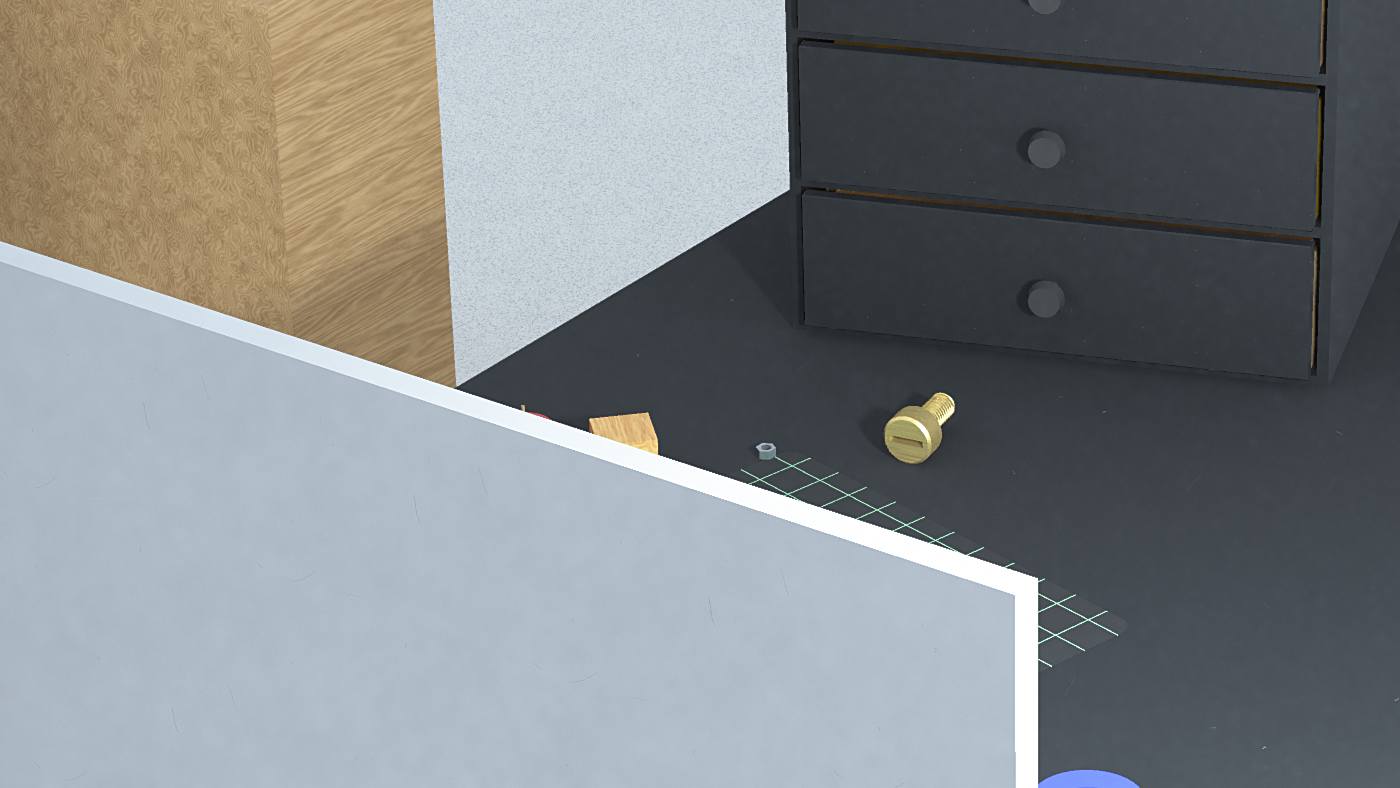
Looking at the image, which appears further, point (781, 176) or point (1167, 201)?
point (781, 176)

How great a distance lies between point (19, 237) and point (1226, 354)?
1464mm

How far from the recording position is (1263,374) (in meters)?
3.525

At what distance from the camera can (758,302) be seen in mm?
3686

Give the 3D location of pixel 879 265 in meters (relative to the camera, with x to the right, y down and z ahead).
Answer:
(0.134, -0.096, 3.582)

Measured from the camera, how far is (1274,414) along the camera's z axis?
3492 mm

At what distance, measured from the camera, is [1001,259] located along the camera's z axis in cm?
354.8

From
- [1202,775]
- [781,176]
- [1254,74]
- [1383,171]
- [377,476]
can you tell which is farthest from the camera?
[781,176]

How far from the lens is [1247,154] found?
3.450 metres

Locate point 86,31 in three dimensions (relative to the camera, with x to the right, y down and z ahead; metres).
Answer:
(-0.562, -0.332, 4.382)

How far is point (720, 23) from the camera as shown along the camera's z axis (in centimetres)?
625.6

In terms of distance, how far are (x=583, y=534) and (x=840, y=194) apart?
1050 millimetres

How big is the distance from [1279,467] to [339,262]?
1.242m

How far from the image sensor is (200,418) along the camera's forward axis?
2719 mm

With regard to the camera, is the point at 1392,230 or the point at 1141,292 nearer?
the point at 1141,292

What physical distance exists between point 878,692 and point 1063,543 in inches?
34.35

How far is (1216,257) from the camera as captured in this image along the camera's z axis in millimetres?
3494

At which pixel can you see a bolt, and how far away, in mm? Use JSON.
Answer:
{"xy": [918, 429], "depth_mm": 3422}
